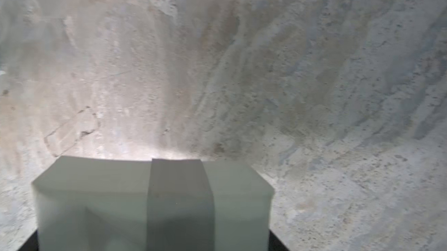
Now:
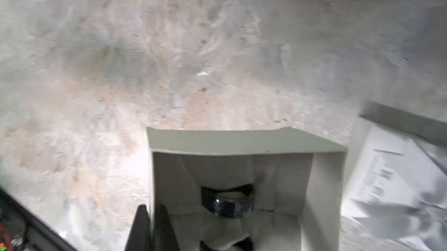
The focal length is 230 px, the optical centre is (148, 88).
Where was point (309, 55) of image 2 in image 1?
[91, 24]
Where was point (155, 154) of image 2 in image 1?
moved
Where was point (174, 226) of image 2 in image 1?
moved
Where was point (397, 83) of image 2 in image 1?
[175, 36]
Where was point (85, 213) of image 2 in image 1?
out of view
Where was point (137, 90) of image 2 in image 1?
out of view
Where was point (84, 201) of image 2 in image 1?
out of view
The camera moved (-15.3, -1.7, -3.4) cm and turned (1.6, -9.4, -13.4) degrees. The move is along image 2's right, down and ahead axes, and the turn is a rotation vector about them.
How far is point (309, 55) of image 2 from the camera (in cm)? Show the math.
Match in image 1: (91, 24)
Lens distortion: small
Corrected for the turn = (91, 24) rotated by (-1.6, 9.4, 13.4) degrees = (145, 25)
Disparity in x = 145 - 309 = -164 px
Pixels from centre = 145 - 148 = -3 px
Depth = (focal length * move right - pixels from centre * move ahead) / disparity = (230 * (-15.3) - (-3) * (-3.4)) / (-164) = (-3519 - 10.2) / (-164) = -3529.2 / (-164) = 21.5 cm
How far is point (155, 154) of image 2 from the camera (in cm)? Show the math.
Match in image 1: it moved, so can't triangulate
Estimated depth: about 10.1 cm
